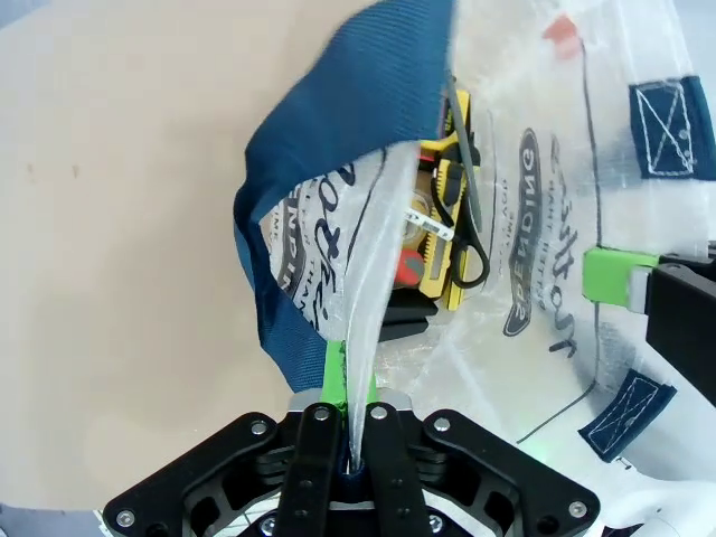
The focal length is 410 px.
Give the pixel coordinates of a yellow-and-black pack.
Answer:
(442, 214)

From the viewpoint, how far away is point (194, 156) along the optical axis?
1.102 feet

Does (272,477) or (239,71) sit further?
(239,71)

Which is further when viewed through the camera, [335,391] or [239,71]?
[239,71]

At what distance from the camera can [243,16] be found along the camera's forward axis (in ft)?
1.022

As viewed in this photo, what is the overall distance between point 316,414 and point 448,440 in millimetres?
37

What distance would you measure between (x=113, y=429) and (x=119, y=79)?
36.9cm

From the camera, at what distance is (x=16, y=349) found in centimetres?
33.4

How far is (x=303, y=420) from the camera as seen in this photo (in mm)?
107

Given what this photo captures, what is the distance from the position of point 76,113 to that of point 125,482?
424mm

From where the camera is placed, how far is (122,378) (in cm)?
37.0

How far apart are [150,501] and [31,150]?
392mm

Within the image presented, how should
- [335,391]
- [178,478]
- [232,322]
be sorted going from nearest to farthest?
[178,478]
[335,391]
[232,322]

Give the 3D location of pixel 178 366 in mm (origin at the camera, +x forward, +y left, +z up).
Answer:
(379, 183, -94)

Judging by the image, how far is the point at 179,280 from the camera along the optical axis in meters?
0.360

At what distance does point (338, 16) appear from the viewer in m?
0.329

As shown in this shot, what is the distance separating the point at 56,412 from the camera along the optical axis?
36.0 cm

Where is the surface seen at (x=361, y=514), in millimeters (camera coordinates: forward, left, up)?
(80, -1, -54)
